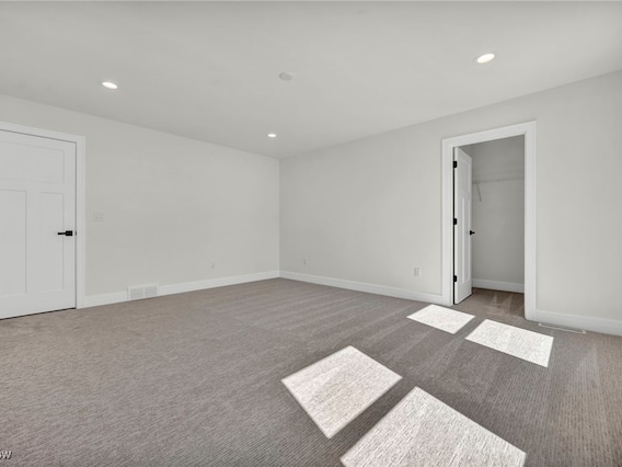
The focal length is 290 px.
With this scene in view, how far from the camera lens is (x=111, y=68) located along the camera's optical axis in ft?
8.67

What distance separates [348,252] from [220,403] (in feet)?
12.1

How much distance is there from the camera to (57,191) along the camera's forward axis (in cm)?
356

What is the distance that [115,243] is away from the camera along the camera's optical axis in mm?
4038

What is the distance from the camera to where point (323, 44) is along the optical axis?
2.35 m

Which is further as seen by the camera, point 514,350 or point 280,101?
point 280,101

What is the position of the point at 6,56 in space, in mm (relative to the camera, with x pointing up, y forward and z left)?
(1560, 2448, 2691)

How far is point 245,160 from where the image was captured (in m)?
5.72

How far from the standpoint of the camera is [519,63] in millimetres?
2680

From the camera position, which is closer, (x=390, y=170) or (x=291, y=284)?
(x=390, y=170)

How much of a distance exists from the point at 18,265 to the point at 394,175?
16.7 ft

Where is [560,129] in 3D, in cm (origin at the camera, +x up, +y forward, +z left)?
(110, 317, -264)

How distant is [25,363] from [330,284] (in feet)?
13.5

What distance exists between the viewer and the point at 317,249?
5644mm

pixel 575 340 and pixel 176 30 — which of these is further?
pixel 575 340

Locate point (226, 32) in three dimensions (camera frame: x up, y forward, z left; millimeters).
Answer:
(1548, 2199, 657)

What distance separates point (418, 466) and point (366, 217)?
12.7 feet

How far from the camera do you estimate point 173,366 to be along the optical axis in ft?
7.11

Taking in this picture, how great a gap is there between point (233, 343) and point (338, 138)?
3670mm

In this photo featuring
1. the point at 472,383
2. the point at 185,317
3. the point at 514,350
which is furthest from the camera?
the point at 185,317

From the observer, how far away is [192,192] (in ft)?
16.1

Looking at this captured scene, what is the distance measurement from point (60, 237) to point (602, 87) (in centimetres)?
630

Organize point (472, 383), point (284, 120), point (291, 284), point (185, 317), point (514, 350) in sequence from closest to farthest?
1. point (472, 383)
2. point (514, 350)
3. point (185, 317)
4. point (284, 120)
5. point (291, 284)
